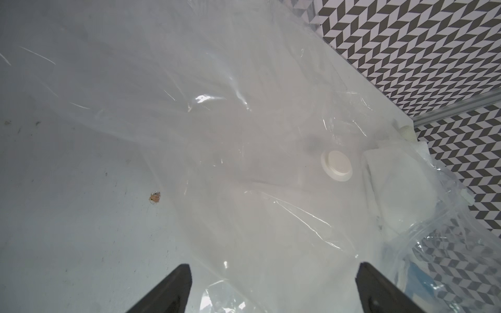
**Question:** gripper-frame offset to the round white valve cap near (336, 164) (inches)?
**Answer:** Right by 7 in, down by 3 in and forward by 11 in

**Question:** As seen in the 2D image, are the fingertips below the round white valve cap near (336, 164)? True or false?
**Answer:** True

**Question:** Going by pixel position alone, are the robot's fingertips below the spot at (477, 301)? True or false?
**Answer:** False

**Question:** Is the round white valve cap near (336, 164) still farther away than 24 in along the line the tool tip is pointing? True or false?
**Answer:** False

